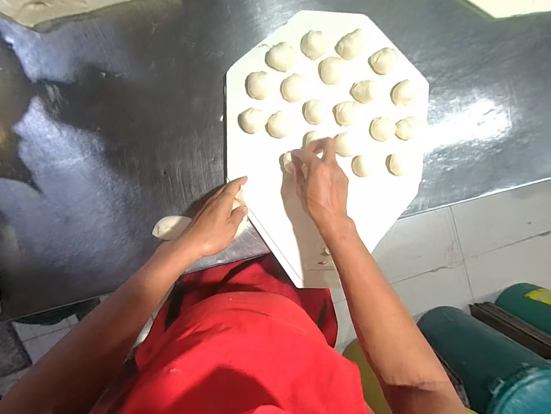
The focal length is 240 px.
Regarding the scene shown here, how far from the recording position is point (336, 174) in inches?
15.80

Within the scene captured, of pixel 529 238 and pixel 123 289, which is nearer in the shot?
pixel 123 289

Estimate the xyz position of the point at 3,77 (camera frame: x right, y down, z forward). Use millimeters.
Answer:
(-530, -253, 473)

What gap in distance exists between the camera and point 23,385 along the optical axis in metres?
0.241

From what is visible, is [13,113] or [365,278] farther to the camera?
[13,113]

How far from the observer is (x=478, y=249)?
61.80 inches

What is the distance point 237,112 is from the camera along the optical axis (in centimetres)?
47.4

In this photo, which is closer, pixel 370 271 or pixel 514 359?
pixel 370 271

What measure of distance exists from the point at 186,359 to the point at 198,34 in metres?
0.552

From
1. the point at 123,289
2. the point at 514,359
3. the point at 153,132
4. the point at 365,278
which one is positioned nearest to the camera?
the point at 123,289

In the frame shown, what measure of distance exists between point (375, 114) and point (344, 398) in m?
0.465

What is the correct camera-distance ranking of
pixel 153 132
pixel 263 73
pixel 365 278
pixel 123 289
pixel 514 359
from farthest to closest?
pixel 514 359 → pixel 153 132 → pixel 263 73 → pixel 365 278 → pixel 123 289

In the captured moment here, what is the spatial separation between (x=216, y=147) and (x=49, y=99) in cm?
33.9

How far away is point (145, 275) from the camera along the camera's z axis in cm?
32.1

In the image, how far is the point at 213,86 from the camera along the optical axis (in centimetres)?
48.9

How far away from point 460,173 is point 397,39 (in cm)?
31.2

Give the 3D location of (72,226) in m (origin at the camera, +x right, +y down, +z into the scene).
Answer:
(-0.425, 0.040, 0.507)

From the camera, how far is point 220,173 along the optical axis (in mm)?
506

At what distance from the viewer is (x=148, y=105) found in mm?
485

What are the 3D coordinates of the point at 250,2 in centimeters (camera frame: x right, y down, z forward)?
(-4.9, -39.7, 47.1)

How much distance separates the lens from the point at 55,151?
1.622ft

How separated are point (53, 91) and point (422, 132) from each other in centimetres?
75.3

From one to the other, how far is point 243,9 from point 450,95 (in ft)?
1.508
